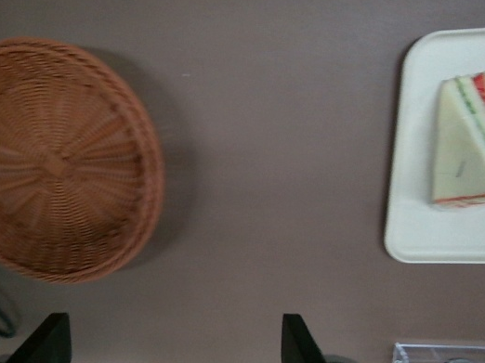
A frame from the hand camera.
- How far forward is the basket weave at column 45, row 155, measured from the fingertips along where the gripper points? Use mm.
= 313
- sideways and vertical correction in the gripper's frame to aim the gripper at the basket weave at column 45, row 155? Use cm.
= left by 19.1, up by 6.5
